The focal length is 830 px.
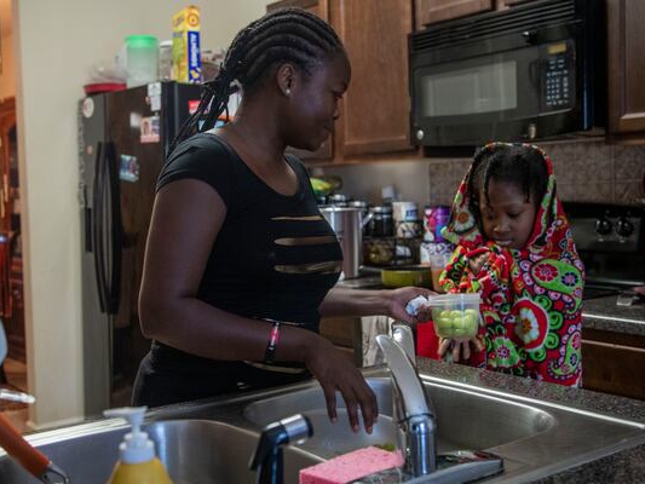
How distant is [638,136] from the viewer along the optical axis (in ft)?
7.93

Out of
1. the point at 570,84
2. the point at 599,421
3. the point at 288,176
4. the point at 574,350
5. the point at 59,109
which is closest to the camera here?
the point at 599,421

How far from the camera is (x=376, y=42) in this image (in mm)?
3285

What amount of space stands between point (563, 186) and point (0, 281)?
455 centimetres

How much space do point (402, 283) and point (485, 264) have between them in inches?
40.3

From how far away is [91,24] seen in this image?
4.09 m

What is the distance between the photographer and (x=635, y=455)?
3.09ft

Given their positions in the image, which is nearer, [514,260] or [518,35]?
[514,260]

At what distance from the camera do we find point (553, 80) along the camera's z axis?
2.55m

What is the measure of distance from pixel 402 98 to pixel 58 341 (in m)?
2.07

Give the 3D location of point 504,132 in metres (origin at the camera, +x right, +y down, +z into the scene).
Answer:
(0.60, -0.36, 2.74)

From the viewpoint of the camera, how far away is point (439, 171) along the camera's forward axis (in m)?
3.52

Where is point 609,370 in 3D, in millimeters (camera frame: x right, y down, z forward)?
(761, 342, 2194)

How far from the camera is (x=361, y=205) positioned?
11.8 ft

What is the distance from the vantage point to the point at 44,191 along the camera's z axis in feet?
13.1

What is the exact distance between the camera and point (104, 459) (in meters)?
1.13

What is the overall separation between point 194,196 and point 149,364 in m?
0.35

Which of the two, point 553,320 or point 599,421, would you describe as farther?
point 553,320

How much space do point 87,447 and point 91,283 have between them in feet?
9.59

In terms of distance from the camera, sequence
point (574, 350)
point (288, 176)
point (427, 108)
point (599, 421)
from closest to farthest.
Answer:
1. point (599, 421)
2. point (288, 176)
3. point (574, 350)
4. point (427, 108)

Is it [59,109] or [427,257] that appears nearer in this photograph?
[427,257]

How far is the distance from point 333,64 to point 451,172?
2166mm

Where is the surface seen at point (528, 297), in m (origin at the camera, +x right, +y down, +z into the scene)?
(0.47, 0.13, 1.89)
